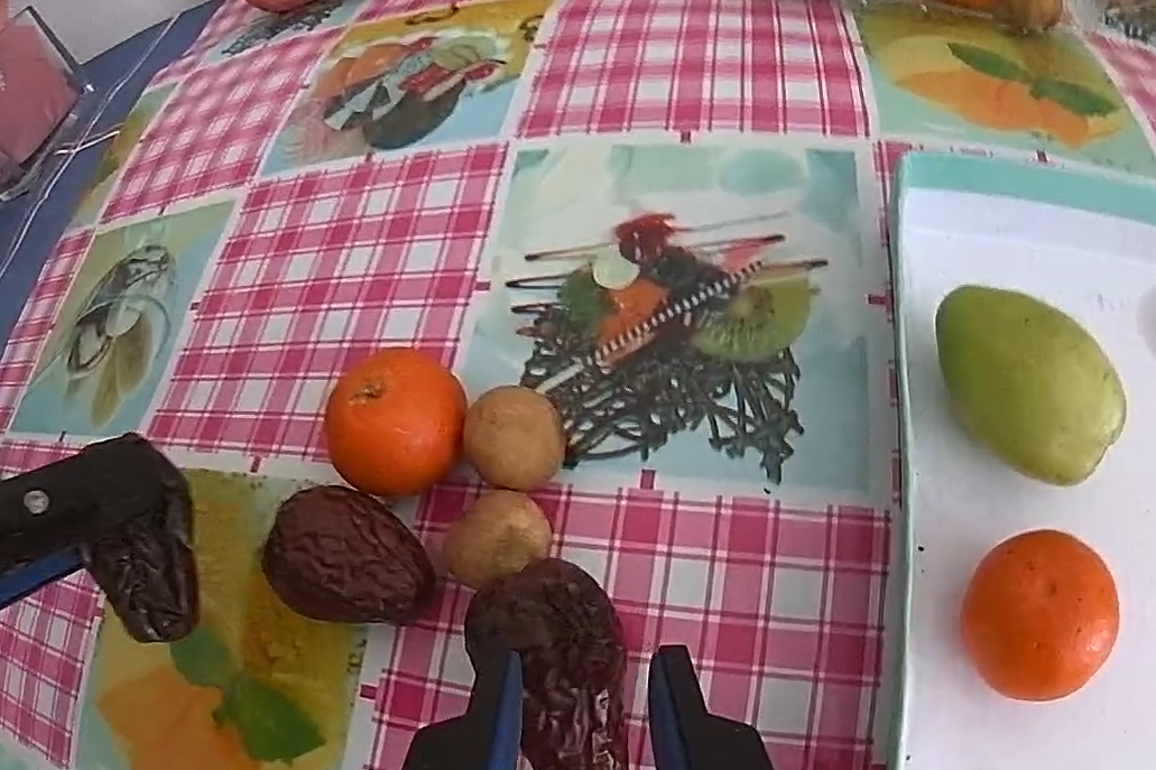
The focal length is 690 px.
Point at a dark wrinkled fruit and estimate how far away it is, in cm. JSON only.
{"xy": [340, 557], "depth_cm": 15.4}
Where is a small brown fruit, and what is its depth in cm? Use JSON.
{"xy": [514, 441], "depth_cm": 16.0}
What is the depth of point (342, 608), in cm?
15.5
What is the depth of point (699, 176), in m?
0.197
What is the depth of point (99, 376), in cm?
23.9
